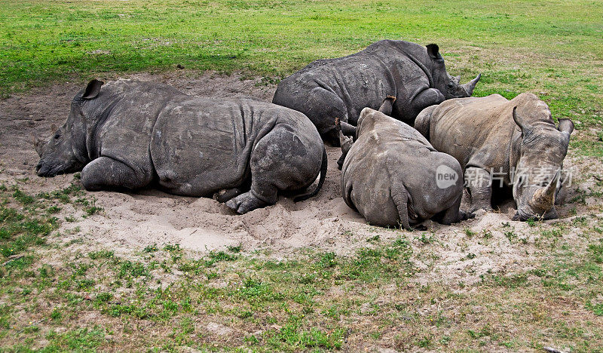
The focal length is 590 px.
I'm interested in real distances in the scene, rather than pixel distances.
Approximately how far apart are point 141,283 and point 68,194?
8.41ft

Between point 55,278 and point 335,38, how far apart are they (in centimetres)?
1465

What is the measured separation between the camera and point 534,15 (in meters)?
25.7

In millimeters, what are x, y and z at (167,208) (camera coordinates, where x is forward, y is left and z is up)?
(7117, 1626, -389)

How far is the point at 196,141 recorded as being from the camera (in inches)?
296

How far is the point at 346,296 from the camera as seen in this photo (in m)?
5.06

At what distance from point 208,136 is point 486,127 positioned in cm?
376

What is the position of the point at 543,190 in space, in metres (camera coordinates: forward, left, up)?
(6.30, -2.60, -0.15)

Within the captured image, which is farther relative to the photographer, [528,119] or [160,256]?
[528,119]

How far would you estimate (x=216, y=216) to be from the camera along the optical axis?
6.99 m

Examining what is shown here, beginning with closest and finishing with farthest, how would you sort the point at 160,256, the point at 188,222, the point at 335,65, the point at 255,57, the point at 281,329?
the point at 281,329
the point at 160,256
the point at 188,222
the point at 335,65
the point at 255,57

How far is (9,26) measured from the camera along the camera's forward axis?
20.0 meters

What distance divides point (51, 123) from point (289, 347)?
726 cm

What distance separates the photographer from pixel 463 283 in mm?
5199

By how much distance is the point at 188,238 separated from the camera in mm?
6180

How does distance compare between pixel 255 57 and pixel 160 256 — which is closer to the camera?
pixel 160 256

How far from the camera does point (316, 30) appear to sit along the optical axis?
2027cm

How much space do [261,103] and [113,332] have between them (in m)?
4.30

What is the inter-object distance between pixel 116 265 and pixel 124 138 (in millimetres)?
2606

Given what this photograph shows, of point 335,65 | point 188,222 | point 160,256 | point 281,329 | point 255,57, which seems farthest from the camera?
point 255,57

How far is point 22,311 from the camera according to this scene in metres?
4.66

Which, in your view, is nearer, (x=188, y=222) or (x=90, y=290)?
(x=90, y=290)

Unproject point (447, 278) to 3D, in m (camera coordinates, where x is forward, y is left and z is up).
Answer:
(5.30, -1.32, -0.92)
